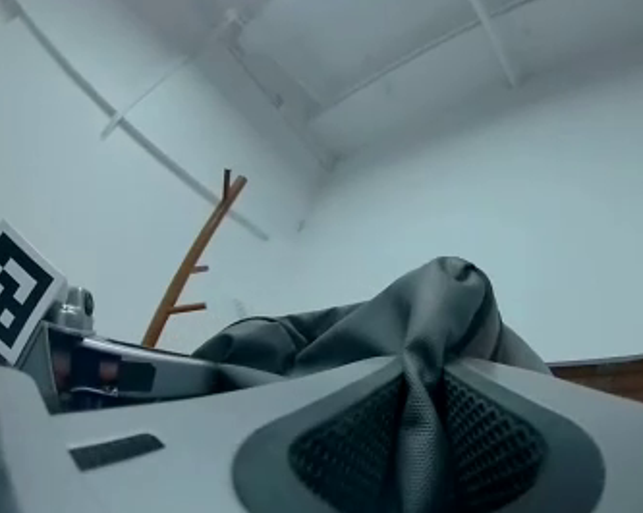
Compared with point (x=348, y=66), is point (x=615, y=101) farther from the camera? (Y/N)
N
Compared with point (x=367, y=6), is the thin stem at (x=195, y=243) farther from the camera? (Y/N)
N
Compared with point (x=223, y=37), is point (x=503, y=243) farther from the camera? (Y/N)
N
Compared with point (x=472, y=405), is point (x=568, y=29) farther from the camera? (Y/N)
Y
How far apart are the thin stem at (x=195, y=243) and point (x=472, y=405) in real space, point to point? Roughly is fine.
around 0.82m
What is the Euclidean distance between point (x=367, y=6) and point (x=348, y=66)? Roughly is fine.
around 0.49m
what is distance between point (x=615, y=101) and point (x=223, y=37)
Roughly is fine.
around 2.71m
